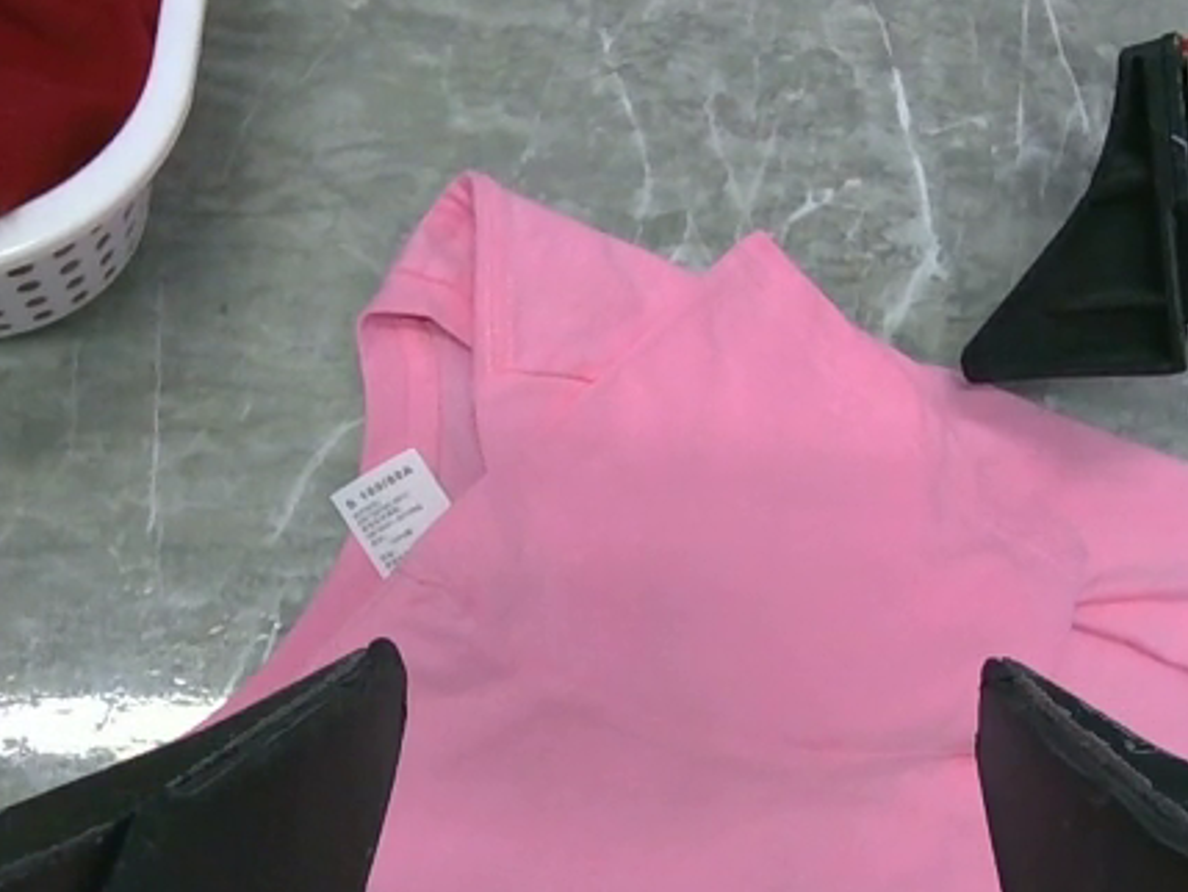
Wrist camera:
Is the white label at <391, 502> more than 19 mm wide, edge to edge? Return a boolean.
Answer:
True
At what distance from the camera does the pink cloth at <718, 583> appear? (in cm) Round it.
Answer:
38 cm
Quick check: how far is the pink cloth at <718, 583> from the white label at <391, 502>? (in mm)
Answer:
112 mm
